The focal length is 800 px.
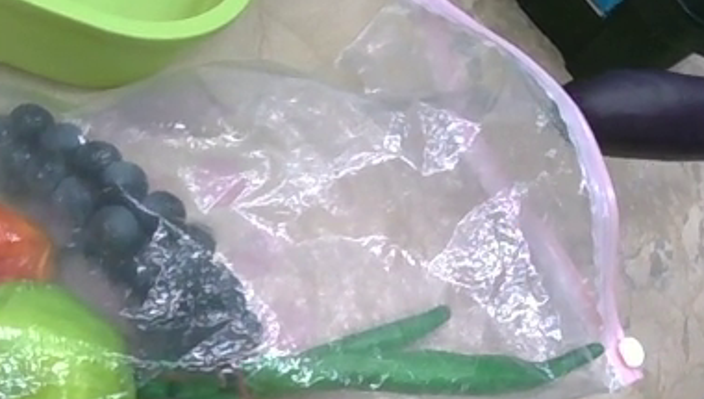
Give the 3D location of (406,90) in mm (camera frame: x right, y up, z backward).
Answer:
(28, 54, -411)

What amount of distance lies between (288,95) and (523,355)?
0.539 feet

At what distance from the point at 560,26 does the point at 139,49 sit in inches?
13.26

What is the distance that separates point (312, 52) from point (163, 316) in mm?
236

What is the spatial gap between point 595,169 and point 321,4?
21.5cm

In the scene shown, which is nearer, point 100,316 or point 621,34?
point 100,316

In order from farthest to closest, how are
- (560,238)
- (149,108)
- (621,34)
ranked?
1. (621,34)
2. (560,238)
3. (149,108)

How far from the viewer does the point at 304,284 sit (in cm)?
32.9

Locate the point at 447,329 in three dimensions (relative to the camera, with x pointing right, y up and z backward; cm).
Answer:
(4.4, -5.9, -36.1)

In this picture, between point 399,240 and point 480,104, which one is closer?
point 399,240

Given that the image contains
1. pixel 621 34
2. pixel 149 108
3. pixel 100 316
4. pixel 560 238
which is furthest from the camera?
pixel 621 34

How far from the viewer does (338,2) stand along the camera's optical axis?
51.0 cm

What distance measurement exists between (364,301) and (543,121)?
117 millimetres

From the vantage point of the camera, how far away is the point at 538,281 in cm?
38.1

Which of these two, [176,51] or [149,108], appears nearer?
[149,108]

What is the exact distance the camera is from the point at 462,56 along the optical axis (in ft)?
1.316

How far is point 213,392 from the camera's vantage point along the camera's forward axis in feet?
0.976

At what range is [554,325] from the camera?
38.5cm

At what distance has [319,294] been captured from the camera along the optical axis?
334mm

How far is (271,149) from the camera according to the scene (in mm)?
336

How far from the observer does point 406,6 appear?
1.403ft

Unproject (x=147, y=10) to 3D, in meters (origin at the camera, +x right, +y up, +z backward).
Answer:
(-0.105, 0.096, -0.432)

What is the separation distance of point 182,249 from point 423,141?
129 mm
